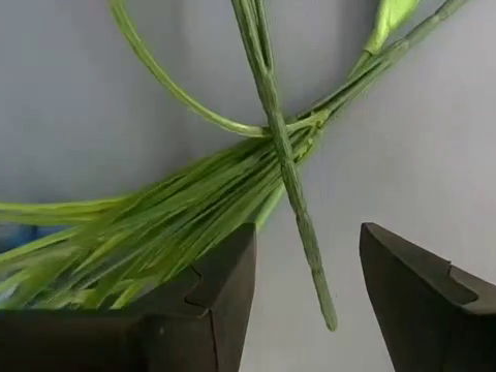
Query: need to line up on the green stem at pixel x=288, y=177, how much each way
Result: left: 0.9 cm / up: 1.0 cm
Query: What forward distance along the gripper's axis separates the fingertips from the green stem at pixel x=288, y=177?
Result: 3.3 cm
